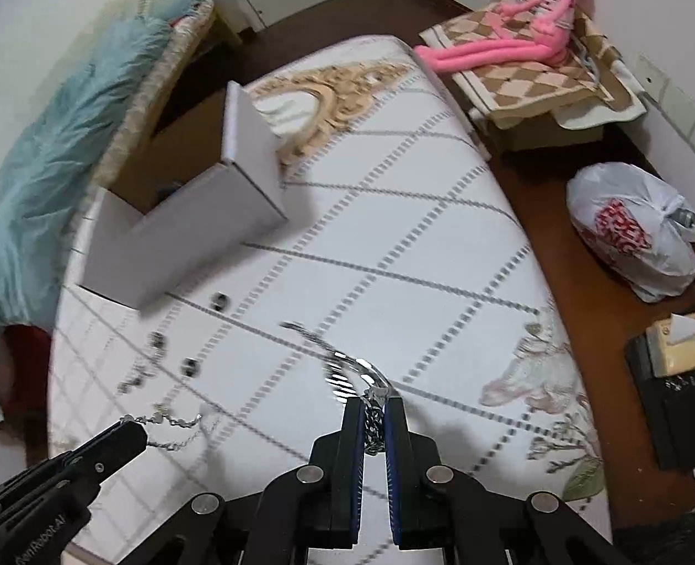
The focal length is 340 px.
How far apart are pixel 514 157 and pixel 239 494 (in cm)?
81.6

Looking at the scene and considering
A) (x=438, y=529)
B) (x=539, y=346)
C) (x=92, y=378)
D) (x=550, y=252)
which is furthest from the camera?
(x=550, y=252)

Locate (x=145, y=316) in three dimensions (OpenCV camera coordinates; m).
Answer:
(-0.185, 0.026, 0.270)

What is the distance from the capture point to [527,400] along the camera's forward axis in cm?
13.9

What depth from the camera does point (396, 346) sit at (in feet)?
0.576

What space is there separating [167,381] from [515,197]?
705 millimetres

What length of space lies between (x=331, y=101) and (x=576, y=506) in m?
0.354

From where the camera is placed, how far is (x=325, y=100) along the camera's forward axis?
296 millimetres

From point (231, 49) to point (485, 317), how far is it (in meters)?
2.469

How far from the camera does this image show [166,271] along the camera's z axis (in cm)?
24.9

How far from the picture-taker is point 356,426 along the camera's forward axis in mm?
96

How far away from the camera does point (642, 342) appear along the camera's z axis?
0.424 m

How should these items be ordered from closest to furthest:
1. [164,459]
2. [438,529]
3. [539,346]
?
[438,529] < [539,346] < [164,459]

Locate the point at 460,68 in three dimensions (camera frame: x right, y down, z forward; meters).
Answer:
(0.225, -0.464, 0.593)

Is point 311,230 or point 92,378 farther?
point 92,378

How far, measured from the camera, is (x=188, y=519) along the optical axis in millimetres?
55

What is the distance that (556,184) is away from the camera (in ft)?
2.061

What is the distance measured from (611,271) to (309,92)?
1.987 feet

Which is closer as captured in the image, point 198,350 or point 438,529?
point 438,529

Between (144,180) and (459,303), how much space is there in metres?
0.313

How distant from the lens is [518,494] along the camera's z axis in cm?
12.1

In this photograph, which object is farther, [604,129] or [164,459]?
[604,129]

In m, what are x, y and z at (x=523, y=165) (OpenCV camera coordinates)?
(0.397, -0.282, 0.678)
